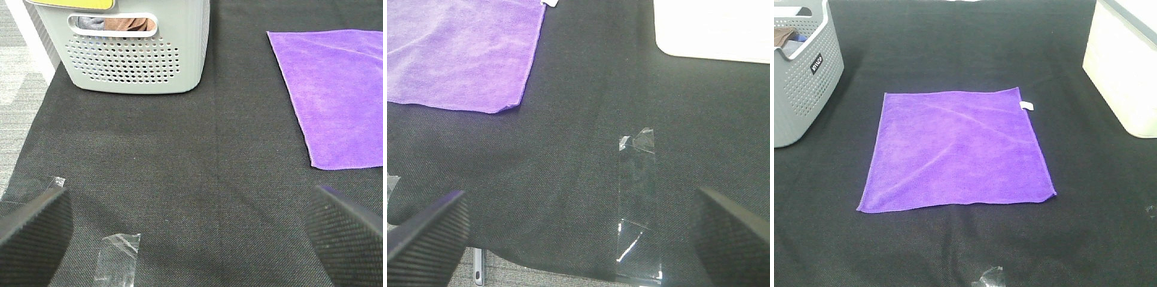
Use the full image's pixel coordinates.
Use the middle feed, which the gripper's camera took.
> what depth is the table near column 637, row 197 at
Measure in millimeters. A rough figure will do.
Roughly 347 mm from the viewpoint.
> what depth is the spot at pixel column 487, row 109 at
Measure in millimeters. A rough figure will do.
Roughly 399 mm from the viewpoint.
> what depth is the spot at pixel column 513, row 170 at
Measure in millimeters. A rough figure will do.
Roughly 361 mm from the viewpoint.
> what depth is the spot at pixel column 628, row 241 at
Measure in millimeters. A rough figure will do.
Roughly 324 mm from the viewpoint.
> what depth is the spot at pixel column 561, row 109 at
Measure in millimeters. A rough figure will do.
Roughly 407 mm from the viewpoint.
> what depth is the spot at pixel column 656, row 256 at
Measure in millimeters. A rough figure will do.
Roughly 318 mm from the viewpoint.
